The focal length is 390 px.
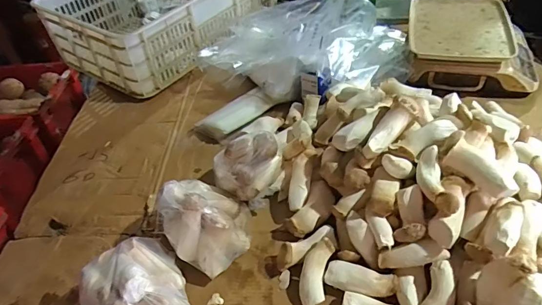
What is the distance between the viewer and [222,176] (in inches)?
25.17

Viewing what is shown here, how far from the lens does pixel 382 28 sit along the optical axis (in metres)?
1.084

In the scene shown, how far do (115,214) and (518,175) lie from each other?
665 mm

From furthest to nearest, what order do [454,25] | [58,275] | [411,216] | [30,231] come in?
[454,25] > [30,231] > [58,275] > [411,216]

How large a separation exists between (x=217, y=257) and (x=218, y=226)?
0.170 ft

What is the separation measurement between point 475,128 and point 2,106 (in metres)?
1.943

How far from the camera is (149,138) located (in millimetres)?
851

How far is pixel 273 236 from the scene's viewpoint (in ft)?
2.121

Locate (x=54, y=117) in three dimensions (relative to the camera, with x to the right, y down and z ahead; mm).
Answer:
(-949, -150, 1694)

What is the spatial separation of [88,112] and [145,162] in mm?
227

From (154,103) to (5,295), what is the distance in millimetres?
511

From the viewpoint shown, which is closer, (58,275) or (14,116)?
(58,275)

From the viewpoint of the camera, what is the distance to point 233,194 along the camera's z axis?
2.105 ft

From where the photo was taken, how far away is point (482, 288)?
48.7cm

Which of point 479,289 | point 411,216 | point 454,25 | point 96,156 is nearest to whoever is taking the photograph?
point 479,289

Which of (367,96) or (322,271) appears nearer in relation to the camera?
(322,271)

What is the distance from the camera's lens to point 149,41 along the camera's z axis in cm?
88.1

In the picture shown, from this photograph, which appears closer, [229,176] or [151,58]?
[229,176]

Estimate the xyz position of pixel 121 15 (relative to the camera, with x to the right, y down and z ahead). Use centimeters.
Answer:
(-48.4, -44.0, 126.2)

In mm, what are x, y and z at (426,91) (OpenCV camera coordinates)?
(333, -131, 846)

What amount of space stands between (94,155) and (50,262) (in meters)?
0.262

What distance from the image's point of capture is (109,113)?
36.75 inches

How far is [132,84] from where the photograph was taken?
36.39 inches
